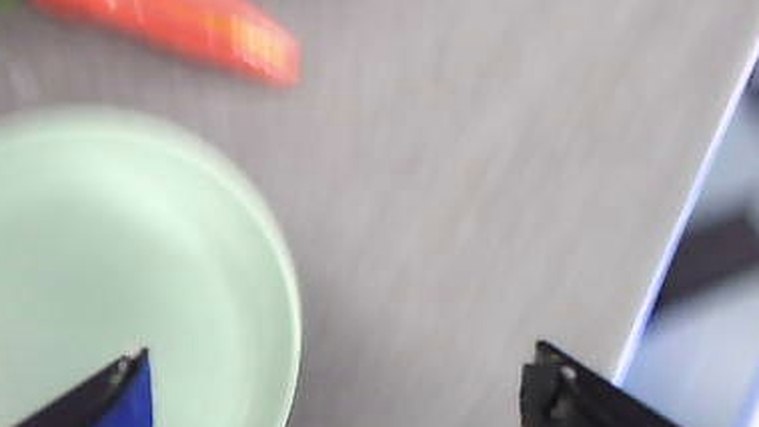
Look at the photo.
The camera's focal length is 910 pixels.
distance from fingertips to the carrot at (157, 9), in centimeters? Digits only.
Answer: 31.7
